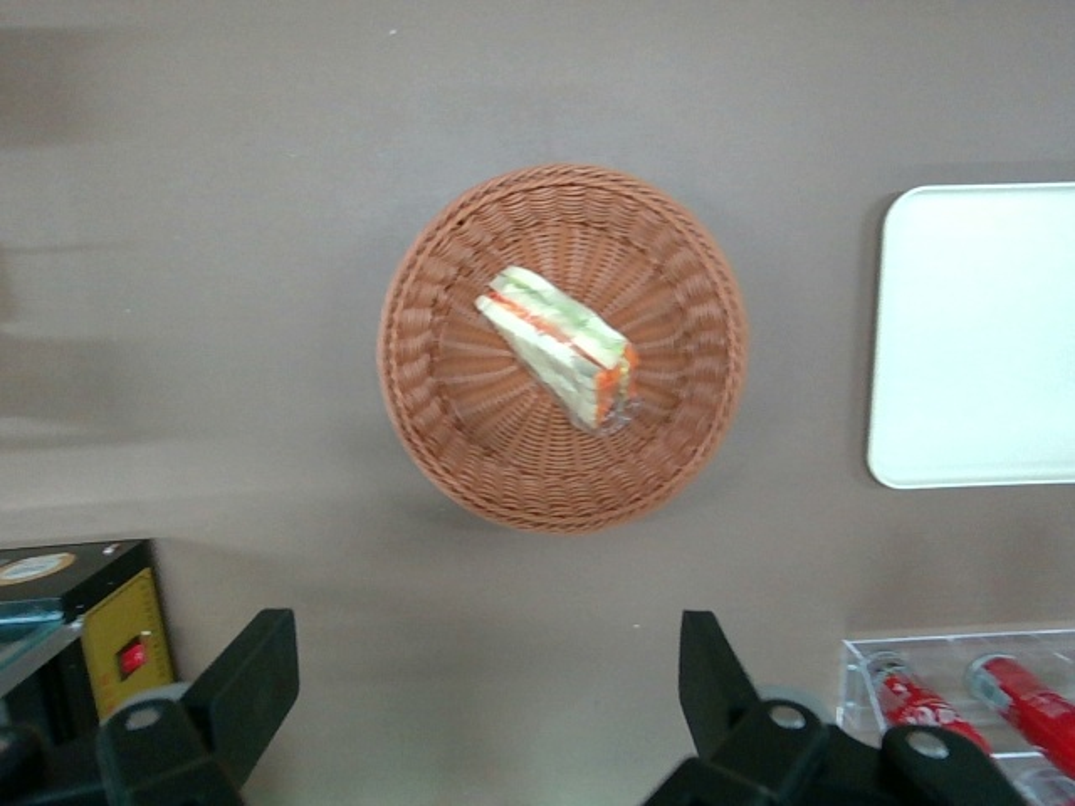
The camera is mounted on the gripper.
- Give your best guess for how wide the basket is. Give it in inches.
- about 11.5 inches
- Report the depth value at the basket. Give it in inches.
- about 22.0 inches
